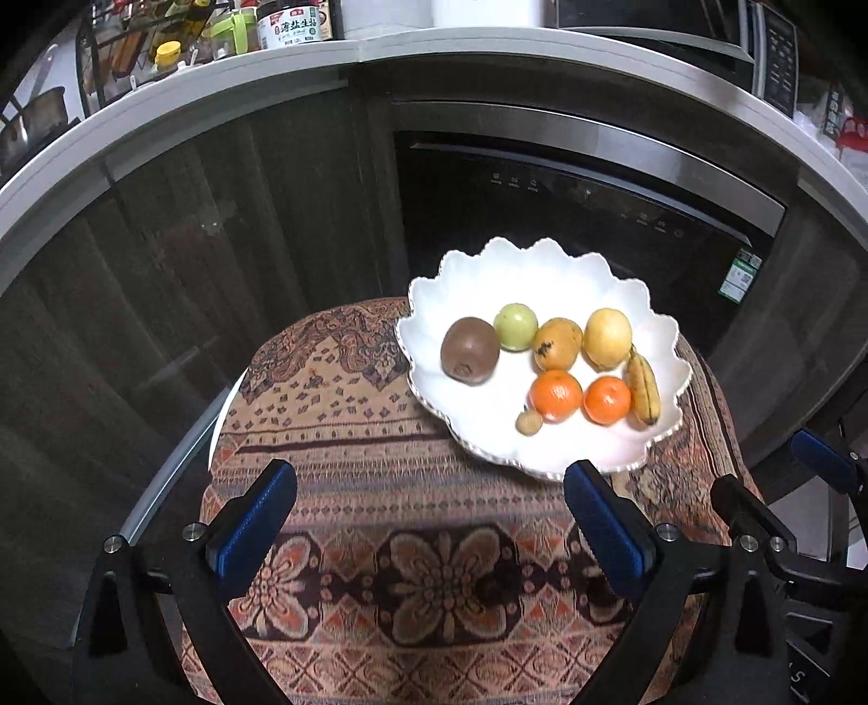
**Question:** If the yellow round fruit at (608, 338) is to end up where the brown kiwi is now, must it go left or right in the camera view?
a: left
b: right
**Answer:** a

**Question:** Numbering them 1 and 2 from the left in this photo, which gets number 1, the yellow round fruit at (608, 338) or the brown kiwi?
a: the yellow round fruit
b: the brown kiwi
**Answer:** b

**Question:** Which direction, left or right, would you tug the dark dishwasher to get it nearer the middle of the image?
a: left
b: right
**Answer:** a

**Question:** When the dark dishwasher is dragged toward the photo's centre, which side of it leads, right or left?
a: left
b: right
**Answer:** a

